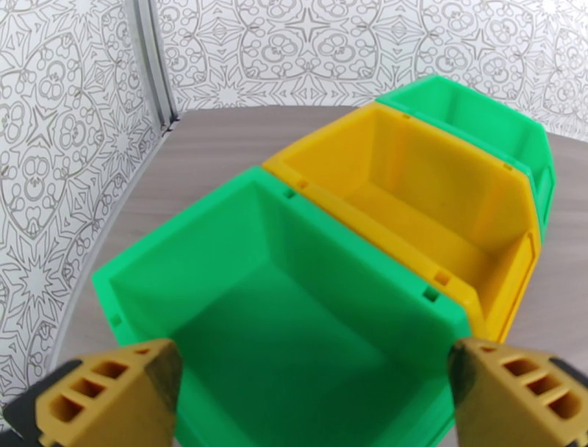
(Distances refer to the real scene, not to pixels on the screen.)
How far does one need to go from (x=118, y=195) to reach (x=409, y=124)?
36.9 centimetres

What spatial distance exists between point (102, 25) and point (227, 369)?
410mm

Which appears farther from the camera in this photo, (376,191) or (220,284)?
(376,191)

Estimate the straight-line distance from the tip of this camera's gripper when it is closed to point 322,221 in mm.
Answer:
77

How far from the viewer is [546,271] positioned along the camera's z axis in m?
0.21

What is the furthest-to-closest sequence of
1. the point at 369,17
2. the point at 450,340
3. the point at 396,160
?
the point at 369,17
the point at 396,160
the point at 450,340

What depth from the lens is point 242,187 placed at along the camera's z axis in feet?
0.58

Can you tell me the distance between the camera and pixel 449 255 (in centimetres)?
22.7

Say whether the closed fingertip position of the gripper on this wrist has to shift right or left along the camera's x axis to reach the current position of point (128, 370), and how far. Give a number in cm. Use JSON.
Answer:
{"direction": "left", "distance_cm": 5.2}

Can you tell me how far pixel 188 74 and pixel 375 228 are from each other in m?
0.40

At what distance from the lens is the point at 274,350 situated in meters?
0.18

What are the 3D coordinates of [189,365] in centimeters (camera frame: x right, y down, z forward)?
(-7.7, 10.0, 17.1)

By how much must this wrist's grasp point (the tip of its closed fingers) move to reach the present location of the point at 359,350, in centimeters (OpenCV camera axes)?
(3.1, 3.9, 8.9)

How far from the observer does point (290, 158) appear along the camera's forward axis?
0.648 ft

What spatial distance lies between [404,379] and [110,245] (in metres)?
0.27

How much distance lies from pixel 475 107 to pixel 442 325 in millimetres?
256

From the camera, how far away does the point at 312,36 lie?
0.36 m

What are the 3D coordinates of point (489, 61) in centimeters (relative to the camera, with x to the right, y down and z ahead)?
(26.9, -22.4, 34.5)

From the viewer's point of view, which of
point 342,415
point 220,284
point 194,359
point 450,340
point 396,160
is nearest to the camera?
point 450,340

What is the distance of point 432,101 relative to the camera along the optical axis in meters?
0.29

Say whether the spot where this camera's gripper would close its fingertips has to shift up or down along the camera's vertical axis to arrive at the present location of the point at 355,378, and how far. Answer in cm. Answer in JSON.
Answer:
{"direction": "down", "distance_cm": 5.3}

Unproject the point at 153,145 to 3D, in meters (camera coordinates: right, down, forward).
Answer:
(-0.247, -0.110, 0.438)

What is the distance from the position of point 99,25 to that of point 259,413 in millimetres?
439

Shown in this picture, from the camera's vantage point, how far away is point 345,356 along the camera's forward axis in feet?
0.58

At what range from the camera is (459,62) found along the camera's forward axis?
14.08 inches

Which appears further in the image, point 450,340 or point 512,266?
point 512,266
